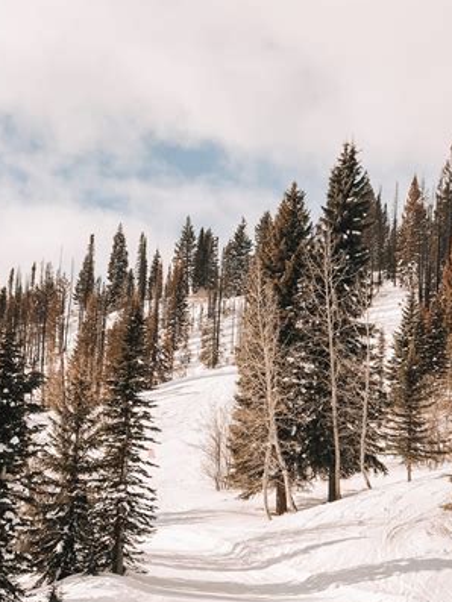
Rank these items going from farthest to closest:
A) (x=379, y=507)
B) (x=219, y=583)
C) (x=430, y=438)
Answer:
(x=430, y=438), (x=379, y=507), (x=219, y=583)

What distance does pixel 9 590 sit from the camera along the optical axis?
50.4ft

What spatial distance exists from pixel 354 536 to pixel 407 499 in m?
3.42

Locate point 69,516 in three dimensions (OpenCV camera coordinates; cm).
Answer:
(-552, 758, 1953)

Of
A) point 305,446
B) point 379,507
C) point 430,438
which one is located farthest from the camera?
point 430,438

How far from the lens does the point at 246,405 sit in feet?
108

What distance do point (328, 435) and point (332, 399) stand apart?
2.65 m

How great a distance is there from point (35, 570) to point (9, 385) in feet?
25.6

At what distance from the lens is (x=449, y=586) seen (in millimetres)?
15661

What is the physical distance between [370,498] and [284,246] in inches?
606

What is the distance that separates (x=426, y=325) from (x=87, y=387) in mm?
39709

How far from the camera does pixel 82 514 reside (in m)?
19.6

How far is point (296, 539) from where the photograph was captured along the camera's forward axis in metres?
22.4

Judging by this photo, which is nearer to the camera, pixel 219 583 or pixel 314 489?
pixel 219 583

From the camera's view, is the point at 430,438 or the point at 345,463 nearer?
the point at 345,463

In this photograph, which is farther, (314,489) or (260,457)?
(314,489)

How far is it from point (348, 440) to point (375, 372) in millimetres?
4051

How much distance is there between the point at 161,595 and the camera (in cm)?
1674

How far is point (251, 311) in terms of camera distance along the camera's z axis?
31.7 m

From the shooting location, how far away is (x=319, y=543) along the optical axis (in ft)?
68.9

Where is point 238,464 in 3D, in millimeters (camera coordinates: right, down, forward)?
(738, 9402, 32500)

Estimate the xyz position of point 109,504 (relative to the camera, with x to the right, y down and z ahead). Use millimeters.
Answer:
(-4166, 7314, 20064)

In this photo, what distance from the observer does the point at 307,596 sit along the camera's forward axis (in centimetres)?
1720
